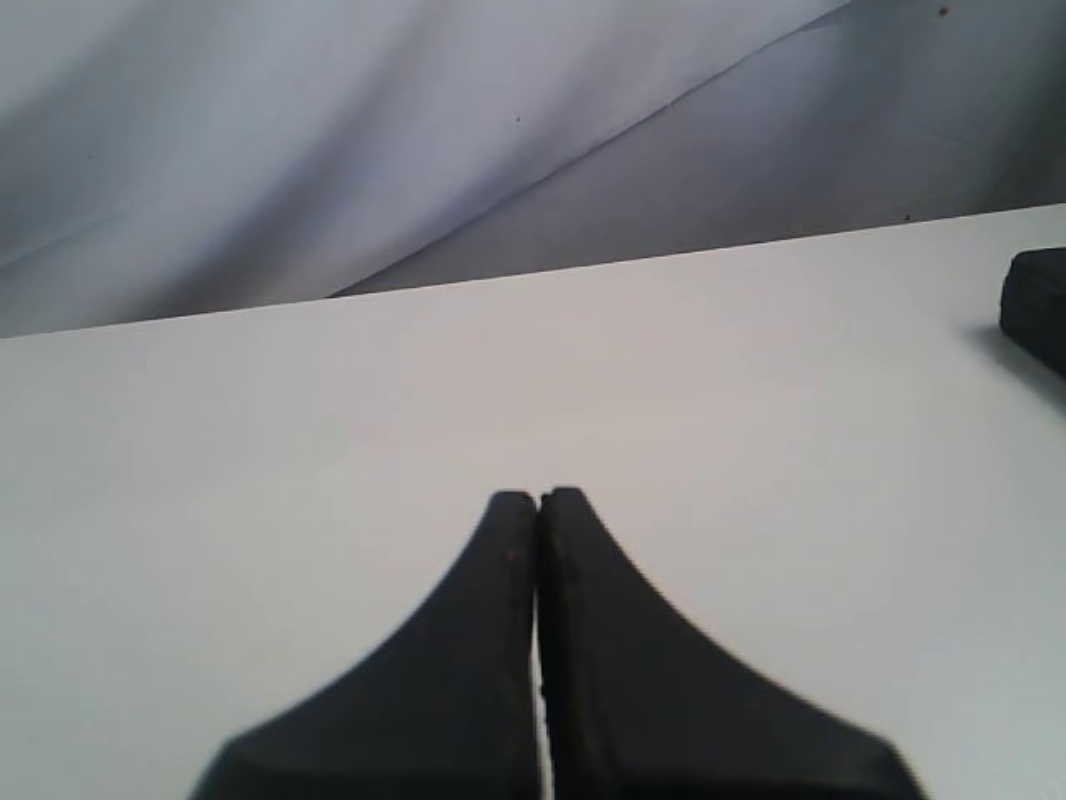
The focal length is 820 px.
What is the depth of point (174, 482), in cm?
47.7
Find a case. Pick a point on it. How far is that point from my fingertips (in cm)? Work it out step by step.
Where the fingertips would meet: pixel (541, 581), depth ≈ 12.0 cm
Case: pixel (1041, 307), depth ≈ 50.2 cm
Forward = object depth - fingertip depth = 50.2 - 12.0 = 38.2 cm
Right of the fingertips ≈ 30.8 cm
Down from the fingertips ≈ -6.5 cm
Distance = √(forward² + right² + down²) = √(38.2² + 30.8² + (-6.5)²) = 49.5 cm
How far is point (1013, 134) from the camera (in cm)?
104.5
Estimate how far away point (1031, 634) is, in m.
0.342
